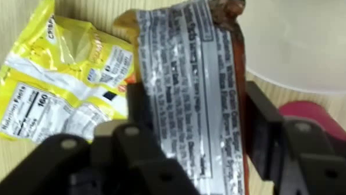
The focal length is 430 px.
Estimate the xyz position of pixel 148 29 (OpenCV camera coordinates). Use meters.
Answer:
(-0.010, -0.026, 0.160)

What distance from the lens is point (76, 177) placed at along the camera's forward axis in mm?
116

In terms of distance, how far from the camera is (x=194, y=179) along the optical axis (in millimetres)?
160

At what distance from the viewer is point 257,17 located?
0.325 m

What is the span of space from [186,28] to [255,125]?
4.2 cm

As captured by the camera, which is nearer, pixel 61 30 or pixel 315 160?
pixel 315 160

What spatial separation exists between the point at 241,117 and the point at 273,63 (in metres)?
0.149

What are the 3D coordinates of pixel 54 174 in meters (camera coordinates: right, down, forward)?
(-0.030, 0.020, 0.106)

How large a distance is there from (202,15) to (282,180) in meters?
0.066

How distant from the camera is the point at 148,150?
115mm

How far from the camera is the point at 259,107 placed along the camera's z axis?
0.497ft

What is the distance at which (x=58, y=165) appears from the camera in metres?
0.109

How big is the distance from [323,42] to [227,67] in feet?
0.631

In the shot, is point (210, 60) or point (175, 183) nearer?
point (175, 183)

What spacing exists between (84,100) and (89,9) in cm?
7.5

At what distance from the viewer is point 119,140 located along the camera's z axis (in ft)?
0.394

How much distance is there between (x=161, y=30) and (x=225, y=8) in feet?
0.086

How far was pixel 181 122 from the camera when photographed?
158 millimetres

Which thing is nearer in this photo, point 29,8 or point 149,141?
point 149,141

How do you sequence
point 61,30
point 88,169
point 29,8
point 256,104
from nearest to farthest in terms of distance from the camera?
point 88,169, point 256,104, point 61,30, point 29,8

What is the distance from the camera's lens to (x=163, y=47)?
0.156 m

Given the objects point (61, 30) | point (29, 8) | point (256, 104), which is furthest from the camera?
point (29, 8)

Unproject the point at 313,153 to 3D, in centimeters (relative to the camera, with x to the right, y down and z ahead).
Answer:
(3.5, 1.4, 11.4)
